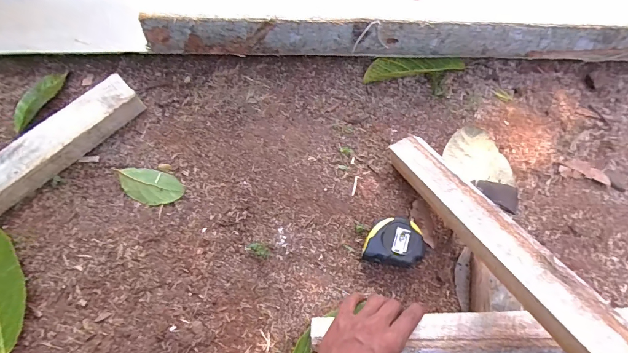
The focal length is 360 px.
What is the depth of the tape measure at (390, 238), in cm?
49.9
